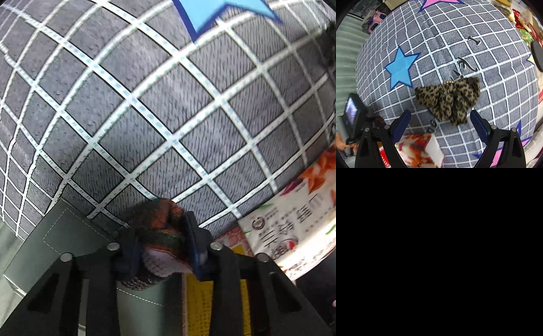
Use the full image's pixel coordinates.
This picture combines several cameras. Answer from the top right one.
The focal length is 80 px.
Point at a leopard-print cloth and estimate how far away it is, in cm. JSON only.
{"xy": [450, 98], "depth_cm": 12.1}
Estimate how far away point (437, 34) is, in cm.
15.9
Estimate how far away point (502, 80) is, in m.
0.130
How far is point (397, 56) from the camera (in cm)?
19.0
